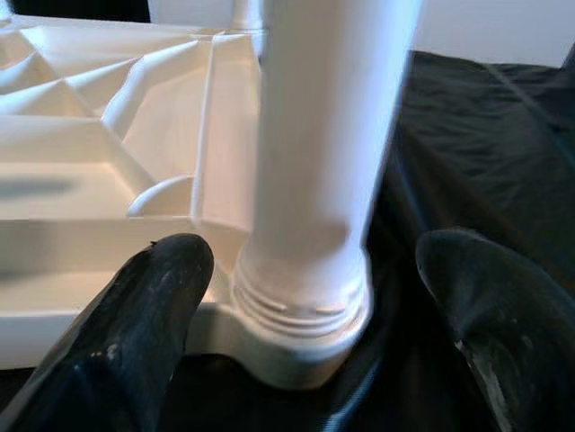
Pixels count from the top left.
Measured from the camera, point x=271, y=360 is 107 mm away.
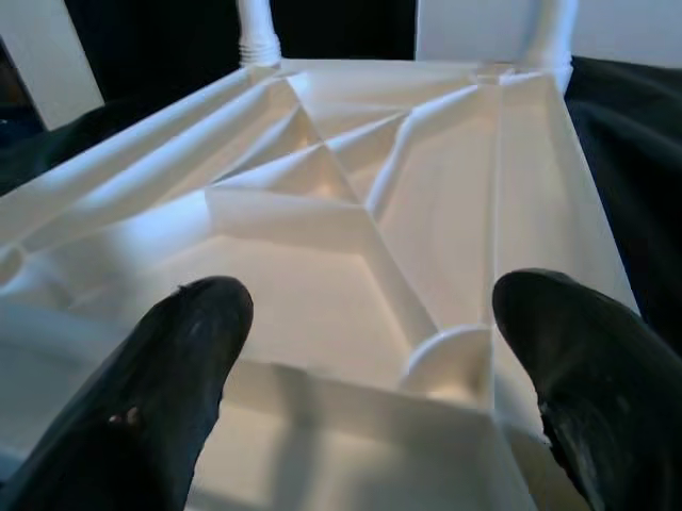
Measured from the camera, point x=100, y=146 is 281 mm away.
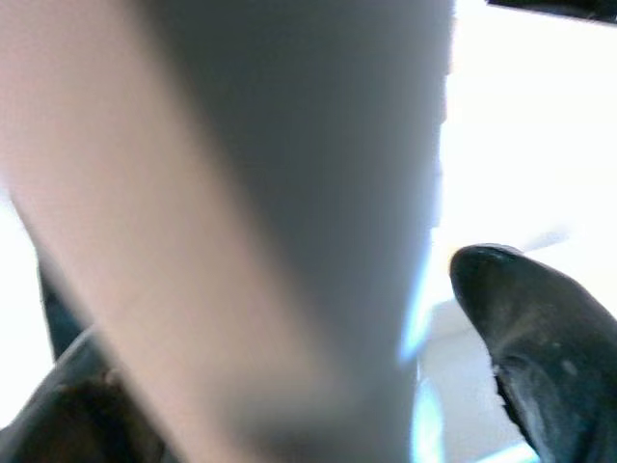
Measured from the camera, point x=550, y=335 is 65 mm away.
